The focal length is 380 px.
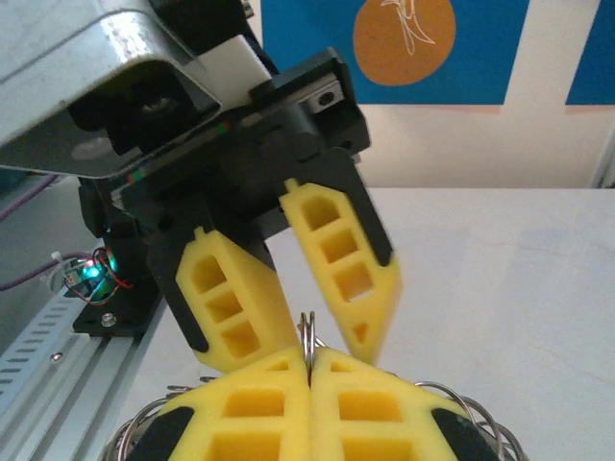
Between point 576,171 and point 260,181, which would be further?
point 576,171

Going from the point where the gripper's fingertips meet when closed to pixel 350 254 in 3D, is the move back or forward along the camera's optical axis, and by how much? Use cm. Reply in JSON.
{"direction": "forward", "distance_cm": 2.8}

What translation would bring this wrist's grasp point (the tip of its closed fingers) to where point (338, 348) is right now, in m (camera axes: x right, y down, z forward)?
(0.029, 0.075, 0.253)

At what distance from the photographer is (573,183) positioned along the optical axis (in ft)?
2.38

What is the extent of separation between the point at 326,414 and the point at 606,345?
40.8 cm

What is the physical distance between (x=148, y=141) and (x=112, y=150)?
1.1 centimetres

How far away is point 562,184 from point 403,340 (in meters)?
0.58

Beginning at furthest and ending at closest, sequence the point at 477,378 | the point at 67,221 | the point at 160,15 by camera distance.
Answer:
the point at 67,221 > the point at 477,378 > the point at 160,15

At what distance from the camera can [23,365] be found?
329 mm

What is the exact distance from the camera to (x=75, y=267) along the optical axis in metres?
0.40

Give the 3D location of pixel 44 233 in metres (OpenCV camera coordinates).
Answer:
(-0.365, 0.005, 0.523)

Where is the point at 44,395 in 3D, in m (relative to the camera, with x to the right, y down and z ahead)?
(-0.212, 0.134, 0.304)

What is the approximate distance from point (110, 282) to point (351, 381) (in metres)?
0.41

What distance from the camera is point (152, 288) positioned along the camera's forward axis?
0.41 m

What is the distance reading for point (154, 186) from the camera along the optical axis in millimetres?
126

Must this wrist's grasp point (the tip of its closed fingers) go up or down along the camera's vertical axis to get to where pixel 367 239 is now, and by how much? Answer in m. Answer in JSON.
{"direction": "up", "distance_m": 0.031}

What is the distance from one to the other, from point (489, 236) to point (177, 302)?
19.37 inches

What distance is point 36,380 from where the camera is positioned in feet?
1.03

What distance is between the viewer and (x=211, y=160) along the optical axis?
4.87 inches

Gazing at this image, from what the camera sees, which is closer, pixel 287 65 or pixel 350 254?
pixel 350 254

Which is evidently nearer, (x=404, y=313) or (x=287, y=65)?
(x=404, y=313)

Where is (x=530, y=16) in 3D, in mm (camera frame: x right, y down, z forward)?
(354, -336, 587)

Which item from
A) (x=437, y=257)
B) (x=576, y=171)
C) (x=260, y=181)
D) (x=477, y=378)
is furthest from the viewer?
(x=576, y=171)

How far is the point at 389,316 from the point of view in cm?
11.9

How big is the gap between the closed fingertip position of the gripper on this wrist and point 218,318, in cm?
4.1

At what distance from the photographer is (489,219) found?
1.834 feet

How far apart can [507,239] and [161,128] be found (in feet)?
1.67
